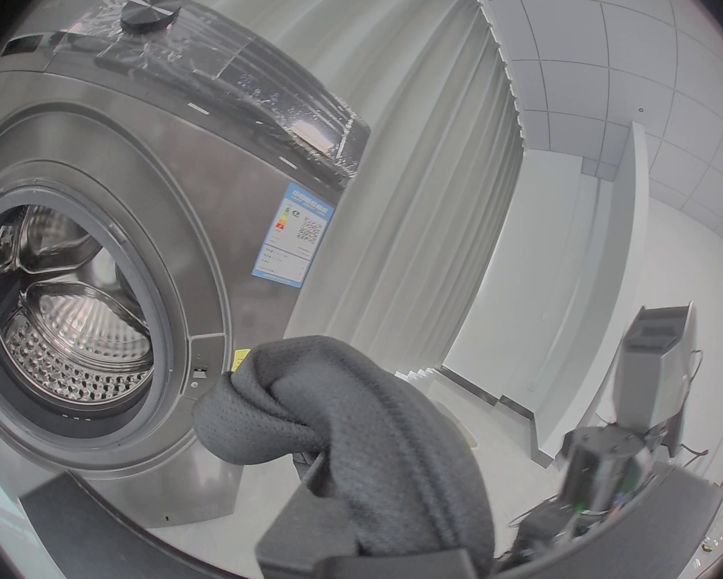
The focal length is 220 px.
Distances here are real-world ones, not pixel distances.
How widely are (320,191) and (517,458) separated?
1.760m

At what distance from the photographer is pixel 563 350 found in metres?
1.617

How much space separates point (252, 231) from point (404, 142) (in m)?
0.887

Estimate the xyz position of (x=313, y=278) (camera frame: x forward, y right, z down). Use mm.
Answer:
(863, -189, -43)

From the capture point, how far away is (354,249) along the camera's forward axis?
86.7 cm

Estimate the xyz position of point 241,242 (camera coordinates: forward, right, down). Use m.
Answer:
(0.208, -0.124, -0.049)

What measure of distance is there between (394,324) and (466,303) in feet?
3.735

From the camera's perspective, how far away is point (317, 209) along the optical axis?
0.826 feet

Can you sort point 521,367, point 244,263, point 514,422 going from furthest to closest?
point 521,367
point 514,422
point 244,263

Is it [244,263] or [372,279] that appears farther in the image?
[372,279]

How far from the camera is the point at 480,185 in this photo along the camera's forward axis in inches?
54.89

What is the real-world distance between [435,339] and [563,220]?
189.2 centimetres

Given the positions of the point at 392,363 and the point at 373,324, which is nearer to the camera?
the point at 373,324

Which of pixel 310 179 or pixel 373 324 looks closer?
pixel 310 179

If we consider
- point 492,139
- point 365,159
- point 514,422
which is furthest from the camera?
point 514,422

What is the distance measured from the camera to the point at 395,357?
1466 mm

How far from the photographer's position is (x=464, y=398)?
1.751 meters

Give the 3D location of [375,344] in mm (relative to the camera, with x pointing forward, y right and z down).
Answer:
(1236, 78, 318)

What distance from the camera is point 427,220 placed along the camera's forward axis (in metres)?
1.126

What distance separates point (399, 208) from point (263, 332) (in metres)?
0.867

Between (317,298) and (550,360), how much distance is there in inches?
90.11

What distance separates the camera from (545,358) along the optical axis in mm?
1704

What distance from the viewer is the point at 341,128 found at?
228 mm
